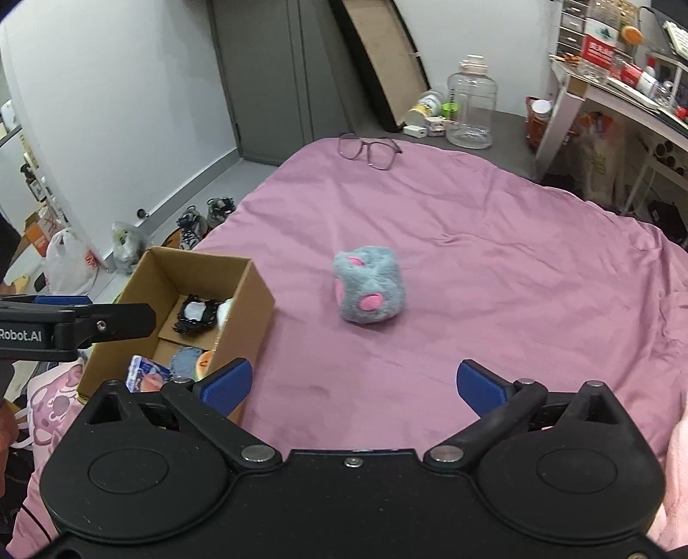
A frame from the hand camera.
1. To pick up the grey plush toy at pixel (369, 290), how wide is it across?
roughly 7.2 cm
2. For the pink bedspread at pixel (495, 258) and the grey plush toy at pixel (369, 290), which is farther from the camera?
the pink bedspread
